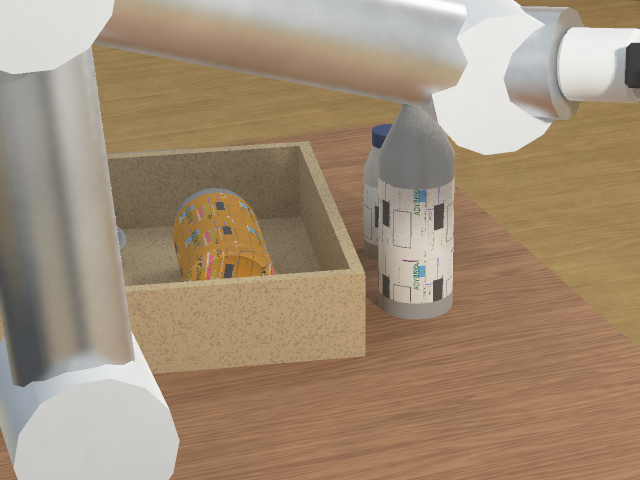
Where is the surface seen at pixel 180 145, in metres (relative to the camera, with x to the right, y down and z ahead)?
(-0.271, -0.184, 3.926)

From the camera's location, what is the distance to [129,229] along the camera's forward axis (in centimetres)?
189.4

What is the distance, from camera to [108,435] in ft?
3.924

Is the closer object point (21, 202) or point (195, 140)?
point (21, 202)

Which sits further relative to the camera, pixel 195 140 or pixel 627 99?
pixel 195 140

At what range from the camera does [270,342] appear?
164.0cm

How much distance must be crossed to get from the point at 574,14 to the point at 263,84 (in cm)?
288.5

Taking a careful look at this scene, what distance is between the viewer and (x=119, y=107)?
4.125 m

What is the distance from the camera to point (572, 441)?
152.7cm

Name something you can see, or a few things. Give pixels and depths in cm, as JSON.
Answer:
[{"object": "bottle", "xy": [415, 217], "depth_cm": 168.2}]

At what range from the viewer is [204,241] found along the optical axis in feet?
5.543

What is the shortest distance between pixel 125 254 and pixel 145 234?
47 mm

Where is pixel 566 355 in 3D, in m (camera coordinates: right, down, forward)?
(0.202, 0.095, 1.656)

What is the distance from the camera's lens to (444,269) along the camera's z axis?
1712 mm

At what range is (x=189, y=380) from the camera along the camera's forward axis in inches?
63.92

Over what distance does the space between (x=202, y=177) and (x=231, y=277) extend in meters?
0.232

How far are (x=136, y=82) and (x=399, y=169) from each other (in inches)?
104.27

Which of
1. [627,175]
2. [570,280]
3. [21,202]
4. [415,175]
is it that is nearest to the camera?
[21,202]
